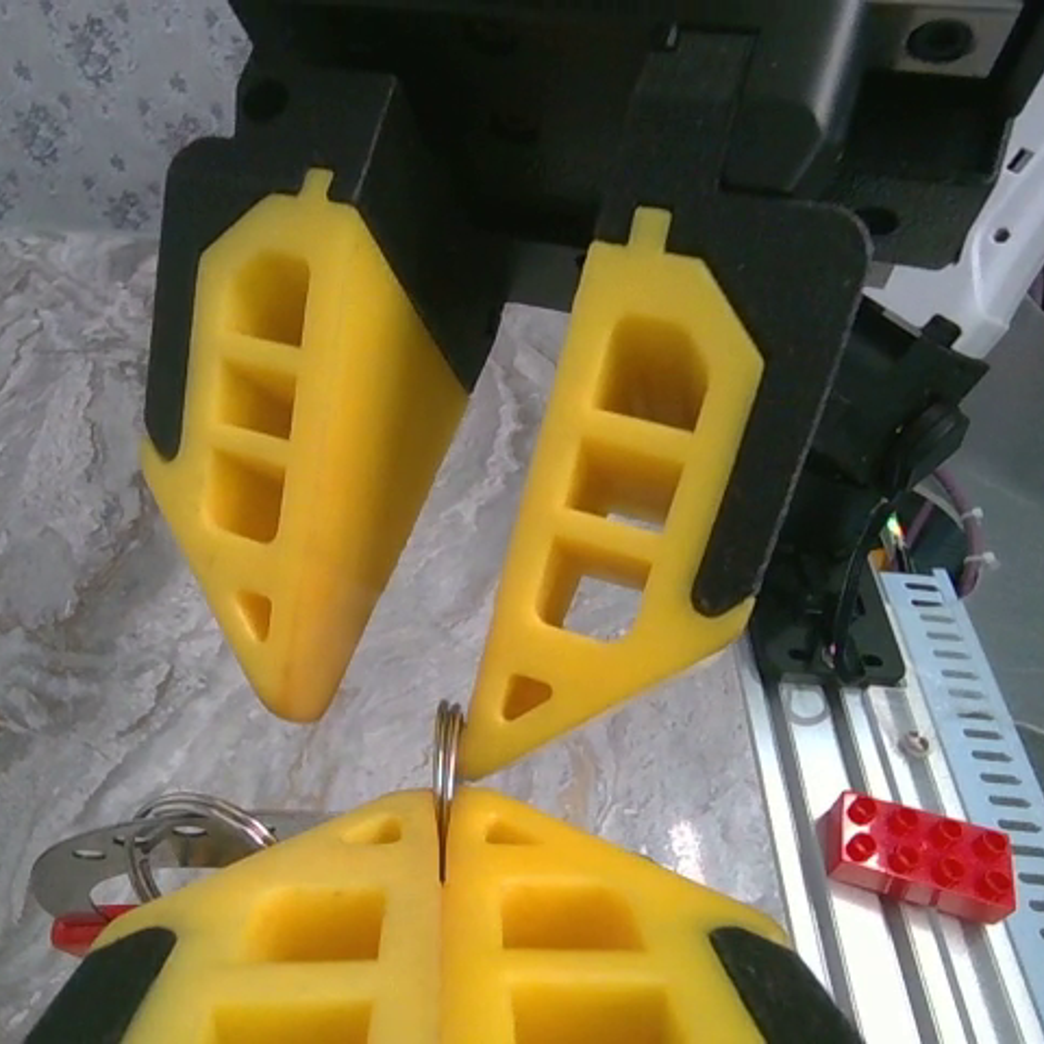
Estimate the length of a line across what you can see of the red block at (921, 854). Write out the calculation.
Real span ~ 3.6 cm
Edges: (908, 901), (933, 813)
Span in the image = sqrt((933 - 908)**2 + (901 - 813)**2) = 91 px
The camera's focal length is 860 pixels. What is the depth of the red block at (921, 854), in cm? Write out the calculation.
Depth = focal length * real span / span in the image = 860 * 3.6 / 91 = 34.0 cm
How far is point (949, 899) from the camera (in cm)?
33.6
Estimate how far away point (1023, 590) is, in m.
0.455
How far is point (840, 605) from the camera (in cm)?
41.4
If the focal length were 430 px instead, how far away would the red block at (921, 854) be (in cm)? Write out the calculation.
Depth = focal length * real span / span in the image = 430 * 3.6 / 91 = 17.0 cm
